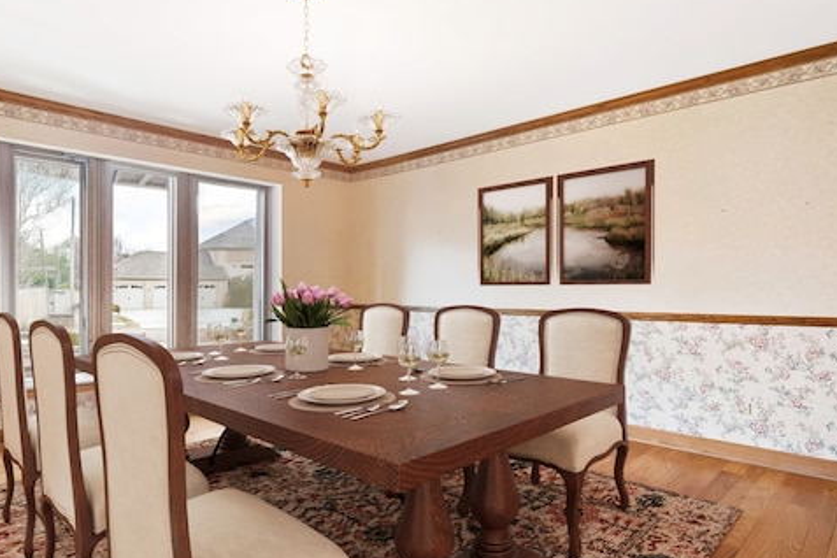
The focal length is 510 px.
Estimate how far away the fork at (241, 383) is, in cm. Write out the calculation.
Edges: (225, 384), (262, 380)
True span ≈ 14.1 cm
Apparent span = sqrt((262 - 225)^2 + (384 - 380)^2) = 37 px
Distance from the camera = focal length * true span / apparent span = 510 * 14.1 / 37 = 194.4 cm
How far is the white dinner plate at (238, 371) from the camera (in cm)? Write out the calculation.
Edges: (201, 372), (275, 372)
True span ≈ 28.9 cm
Apparent span = 275 - 201 = 74 px
Distance from the camera = focal length * true span / apparent span = 510 * 28.9 / 74 = 199.2 cm
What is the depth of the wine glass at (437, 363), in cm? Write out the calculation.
Edges: (438, 339), (438, 387)
True span ≈ 17.6 cm
Apparent span = 387 - 339 = 48 px
Distance from the camera = focal length * true span / apparent span = 510 * 17.6 / 48 = 187.0 cm
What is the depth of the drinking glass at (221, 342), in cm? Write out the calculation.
Edges: (220, 323), (222, 361)
True span ≈ 19.0 cm
Apparent span = sqrt((222 - 220)^2 + (361 - 323)^2) = 38 px
Distance from the camera = focal length * true span / apparent span = 510 * 19.0 / 38 = 255.0 cm
